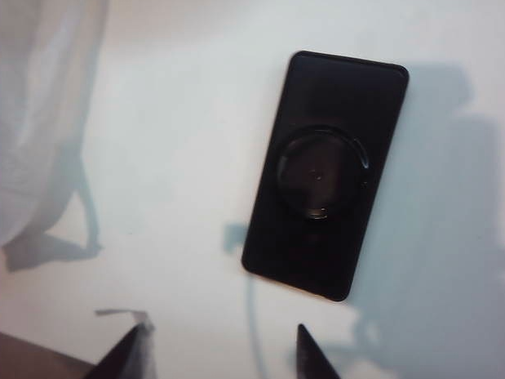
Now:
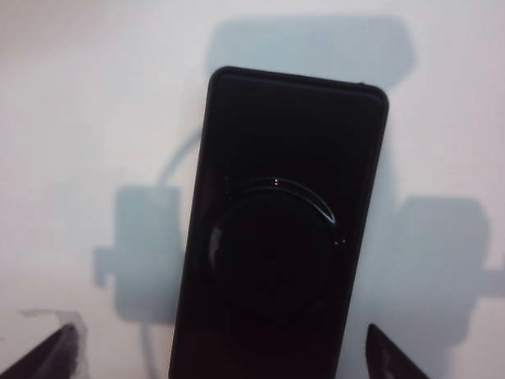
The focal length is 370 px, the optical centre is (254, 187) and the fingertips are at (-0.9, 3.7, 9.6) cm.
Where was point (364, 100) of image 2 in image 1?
[391, 74]
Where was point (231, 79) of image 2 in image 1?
[303, 58]
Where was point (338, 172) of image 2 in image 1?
[370, 122]
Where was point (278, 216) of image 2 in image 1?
[325, 150]
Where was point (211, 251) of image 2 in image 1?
[279, 171]
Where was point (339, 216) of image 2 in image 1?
[368, 153]
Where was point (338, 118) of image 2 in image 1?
[372, 86]
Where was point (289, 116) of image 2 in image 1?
[338, 83]
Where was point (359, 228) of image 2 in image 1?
[382, 162]
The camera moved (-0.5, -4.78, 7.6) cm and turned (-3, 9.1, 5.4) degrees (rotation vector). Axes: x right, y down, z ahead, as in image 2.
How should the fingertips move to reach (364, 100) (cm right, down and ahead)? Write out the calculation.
Same point in image 1: (391, 74)
Lens distortion: small
Corrected for the turn = (391, 74) rotated by (3, -9.1, -5.4) degrees = (318, 48)
Parallax in y = 48 - 100 = -52 px
Pixels from centre = 48 - 187 = -139 px
Depth = (focal length * move down - pixels from centre * move ahead) / parallax = (370 * (-4.78) - (-139) * 7.6) / (-52) = (-1768.6 - (-1056.4)) / (-52) = -712.2 / (-52) = 13.7 cm
Right of the camera = (x - centre x) * depth / focal length = (364 - 254) * 13.7 / 370 = 4.1 cm
Down from the camera = (y - centre y) * depth / focal length = (100 - 187) * 13.7 / 370 = -3.2 cm
Offset = (right, down, depth) - fingertips = (4.1, -3.2, 13.7) - (-0.9, 3.7, 9.6) = (5.0, -6.9, 4.1) cm
Would the fingertips close on that exact spot? no
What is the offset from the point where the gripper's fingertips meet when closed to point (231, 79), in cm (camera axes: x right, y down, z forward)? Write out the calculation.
Same point in image 1: (303, 58)
Lens distortion: small
Corrected for the turn = (303, 58) rotated by (3, -9.1, -5.4) degrees = (231, 35)
Parallax in y = 35 - 79 = -44 px
Pixels from centre = 35 - 187 = -152 px
Depth = (focal length * move down - pixels from centre * move ahead) / parallax = (370 * (-4.78) - (-152) * 7.6) / (-44) = (-1768.6 - (-1155.2)) / (-44) = -613.4 / (-44) = 13.9 cm
Right of the camera = (x - centre x) * depth / focal length = (231 - 254) * 13.9 / 370 = -0.9 cm
Down from the camera = (y - centre y) * depth / focal length = (79 - 187) * 13.9 / 370 = -4.1 cm
Offset = (right, down, depth) - fingertips = (-0.9, -4.1, 13.9) - (-0.9, 3.7, 9.6) = (0.0, -7.8, 4.3) cm
Would the fingertips close on that exact spot? no
